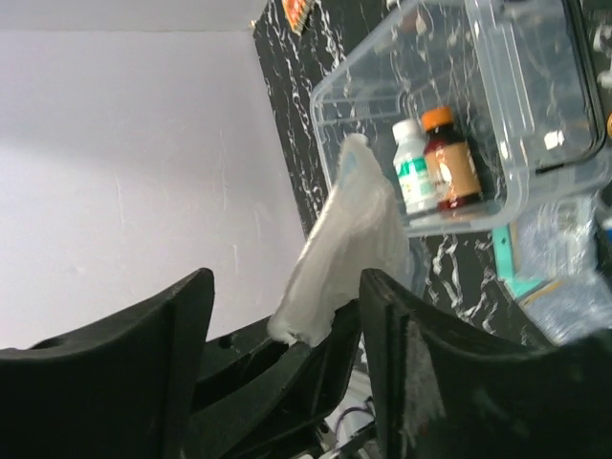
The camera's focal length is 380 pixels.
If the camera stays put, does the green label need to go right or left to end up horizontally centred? left
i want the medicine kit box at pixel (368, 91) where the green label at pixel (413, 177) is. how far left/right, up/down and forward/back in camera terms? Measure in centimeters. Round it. right by 4, down by 10, back by 2
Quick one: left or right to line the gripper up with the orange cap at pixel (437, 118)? right
